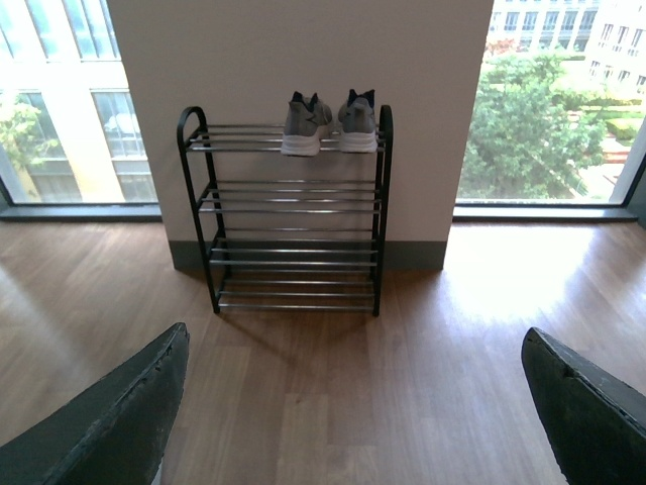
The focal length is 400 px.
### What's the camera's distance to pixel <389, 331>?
43.8 in.

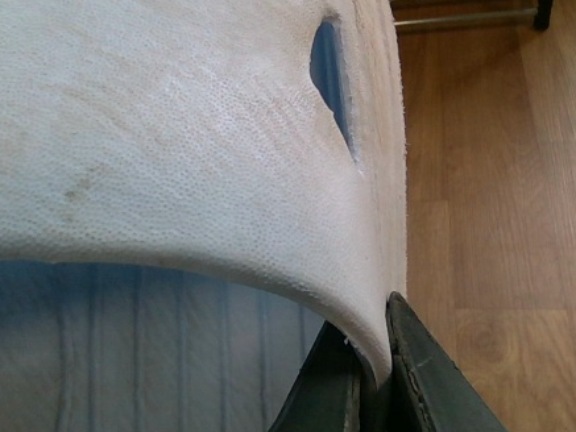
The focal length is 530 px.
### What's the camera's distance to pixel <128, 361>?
5.3 in.

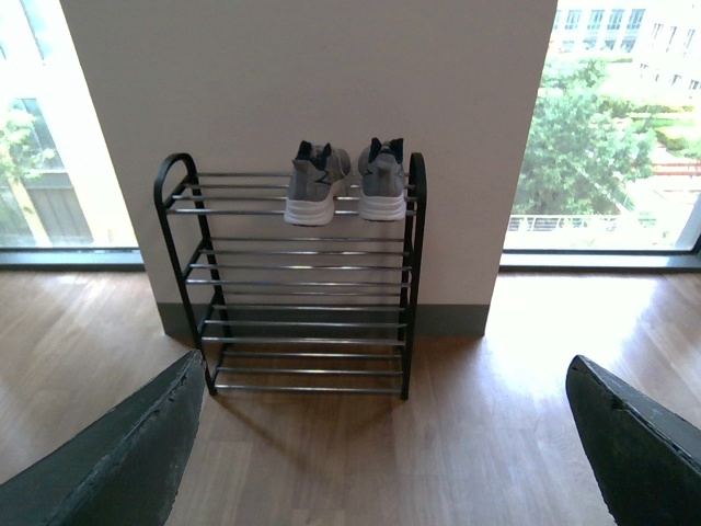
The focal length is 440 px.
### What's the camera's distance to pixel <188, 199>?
33.3 in.

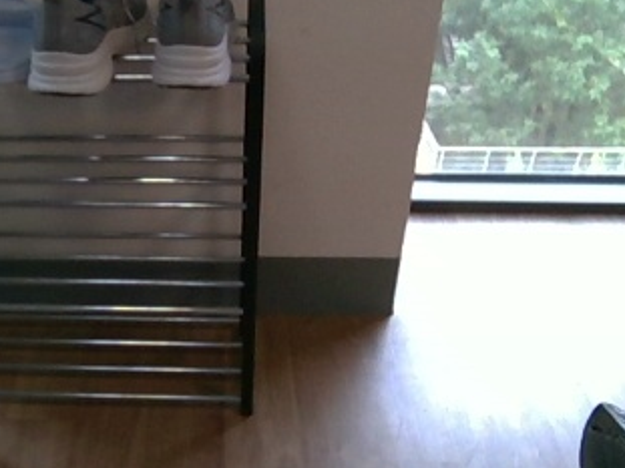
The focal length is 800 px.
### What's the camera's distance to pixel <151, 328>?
48.9 in.

